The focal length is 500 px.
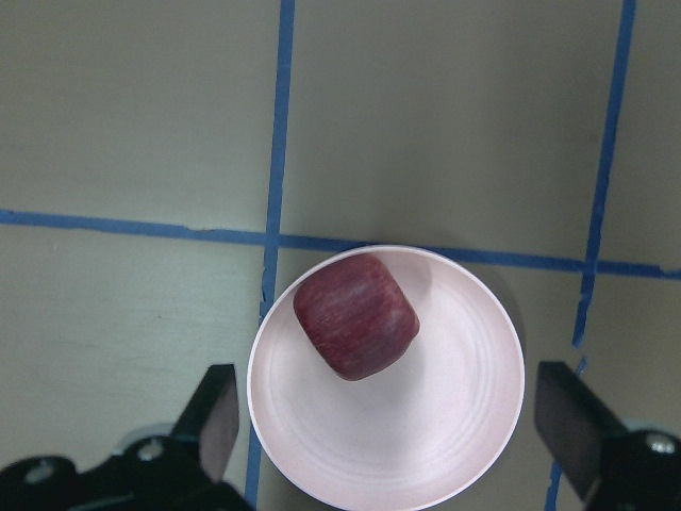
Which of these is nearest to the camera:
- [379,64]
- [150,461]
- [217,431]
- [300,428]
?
[150,461]

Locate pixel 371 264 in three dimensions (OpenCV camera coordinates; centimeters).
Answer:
(1.4, 0.7, 31.3)

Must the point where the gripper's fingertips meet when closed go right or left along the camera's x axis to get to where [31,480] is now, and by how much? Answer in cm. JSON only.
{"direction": "left", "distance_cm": 7.0}

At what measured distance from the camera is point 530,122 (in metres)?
0.358

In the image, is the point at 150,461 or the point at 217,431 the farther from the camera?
the point at 217,431

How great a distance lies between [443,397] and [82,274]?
28.4 centimetres

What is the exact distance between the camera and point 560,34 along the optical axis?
1.149 feet

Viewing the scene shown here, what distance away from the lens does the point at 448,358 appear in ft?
1.234

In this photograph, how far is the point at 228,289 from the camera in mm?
369

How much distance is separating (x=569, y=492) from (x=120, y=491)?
40.4 cm

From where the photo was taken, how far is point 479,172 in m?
0.362

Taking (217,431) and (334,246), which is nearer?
(217,431)

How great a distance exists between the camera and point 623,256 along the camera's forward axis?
1.225 feet

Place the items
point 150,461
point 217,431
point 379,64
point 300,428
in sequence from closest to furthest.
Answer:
point 150,461, point 217,431, point 379,64, point 300,428

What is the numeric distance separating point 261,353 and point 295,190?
121mm

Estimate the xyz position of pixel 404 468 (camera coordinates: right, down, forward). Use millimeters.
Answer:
(43, 165, 382)

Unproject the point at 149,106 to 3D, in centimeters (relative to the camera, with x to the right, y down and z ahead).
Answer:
(-14.0, -10.3, 34.9)

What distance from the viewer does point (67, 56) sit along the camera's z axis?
1.125 ft

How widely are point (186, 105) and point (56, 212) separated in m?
0.121

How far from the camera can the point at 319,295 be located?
0.305 metres

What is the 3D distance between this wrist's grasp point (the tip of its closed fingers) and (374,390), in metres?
0.229

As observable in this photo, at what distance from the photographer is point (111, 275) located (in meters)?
0.365

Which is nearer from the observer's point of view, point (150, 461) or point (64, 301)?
point (150, 461)

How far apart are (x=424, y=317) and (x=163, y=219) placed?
0.203 m

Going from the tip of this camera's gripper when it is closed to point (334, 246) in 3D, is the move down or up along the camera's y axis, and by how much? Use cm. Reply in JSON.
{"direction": "up", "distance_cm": 4.4}

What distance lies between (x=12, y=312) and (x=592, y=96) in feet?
1.481

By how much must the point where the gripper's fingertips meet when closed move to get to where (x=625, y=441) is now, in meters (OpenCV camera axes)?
(0.048, 0.002, -0.053)
